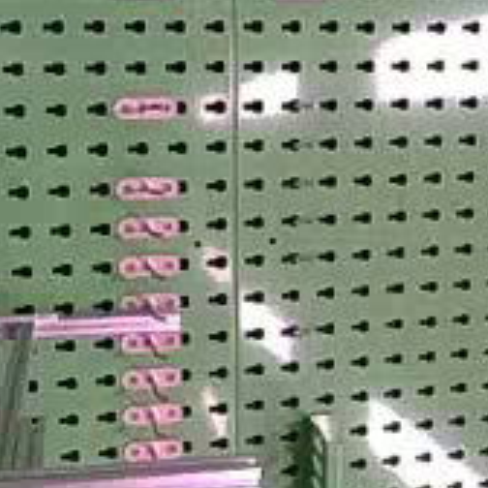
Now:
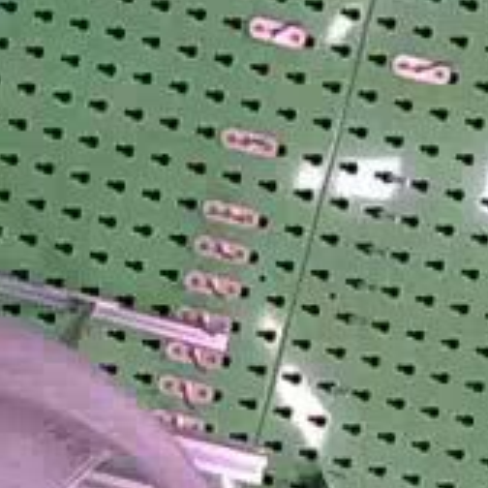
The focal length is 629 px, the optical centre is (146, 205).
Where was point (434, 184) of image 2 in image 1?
[342, 100]
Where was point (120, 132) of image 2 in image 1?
[6, 134]
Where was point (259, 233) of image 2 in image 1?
[182, 199]
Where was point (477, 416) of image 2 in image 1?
[438, 315]
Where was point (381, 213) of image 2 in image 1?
[298, 144]
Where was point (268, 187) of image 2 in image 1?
[178, 149]
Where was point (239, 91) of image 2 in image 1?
[120, 57]
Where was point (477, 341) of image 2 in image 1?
[421, 243]
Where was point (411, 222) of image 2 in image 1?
[329, 144]
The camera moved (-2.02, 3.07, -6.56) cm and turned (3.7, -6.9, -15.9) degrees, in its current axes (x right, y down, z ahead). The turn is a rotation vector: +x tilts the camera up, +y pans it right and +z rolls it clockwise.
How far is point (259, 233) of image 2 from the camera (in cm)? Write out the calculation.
In image 1: (182, 199)
Lens distortion: small
Corrected for the turn = (182, 199) rotated by (-3.7, 6.9, 15.9) degrees = (253, 260)
Shift in y = 260 - 233 = 27 px
Pixels from centre = 260 - 205 = 55 px
Depth = (focal length × move down - pixels from centre × move ahead) / shift = (629 × 3.07 - 55 × (-6.56)) / 27 = (1931.03 - (-360.8)) / 27 = 2291.83 / 27 = 84.9 cm
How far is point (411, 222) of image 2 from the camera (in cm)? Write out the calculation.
In image 1: (329, 144)
Lens distortion: small
Corrected for the turn = (329, 144) rotated by (-3.7, 6.9, 15.9) degrees = (418, 248)
Shift in y = 248 - 222 = 26 px
Pixels from centre = 248 - 205 = 43 px
Depth = (focal length × move down - pixels from centre × move ahead) / shift = (629 × 3.07 - 43 × (-6.56)) / 26 = (1931.03 - (-282.08)) / 26 = 2213.11 / 26 = 85.1 cm
